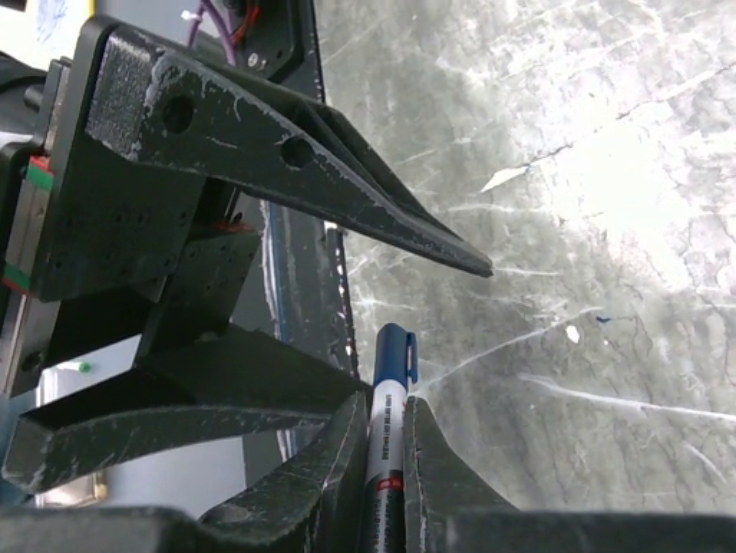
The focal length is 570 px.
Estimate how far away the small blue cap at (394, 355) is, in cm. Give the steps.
True size ≈ 1.4 cm
Edges: (377, 354), (417, 357)
Apparent size = √((417 - 377)² + (357 - 354)²) = 40 px
Distance from the camera = focal length × true size / apparent size = 570 × 1.4 / 40 = 19.9 cm
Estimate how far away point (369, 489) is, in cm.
12.3
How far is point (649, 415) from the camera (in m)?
0.224
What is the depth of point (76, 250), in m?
0.126
